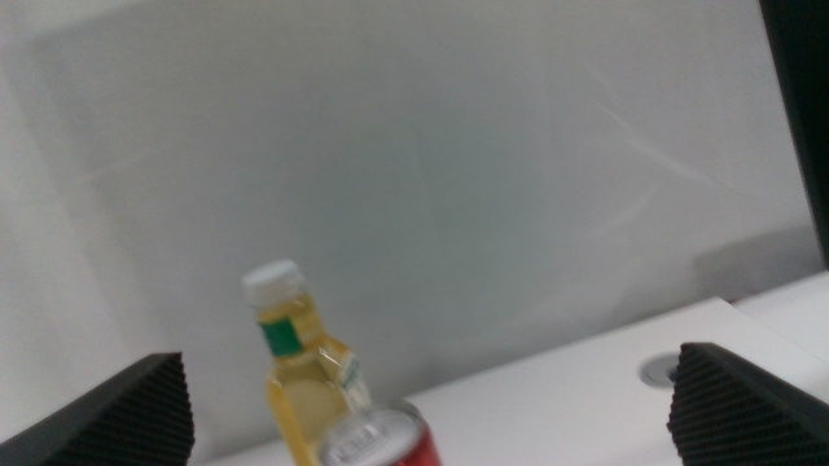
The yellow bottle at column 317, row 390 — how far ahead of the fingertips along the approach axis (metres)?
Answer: Estimated 0.248 metres.
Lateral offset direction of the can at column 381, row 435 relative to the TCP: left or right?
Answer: left
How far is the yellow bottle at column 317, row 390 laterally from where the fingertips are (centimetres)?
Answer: Roughly 7.4 centimetres left.
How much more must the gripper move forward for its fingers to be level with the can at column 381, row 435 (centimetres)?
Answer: 12.5 centimetres or so.
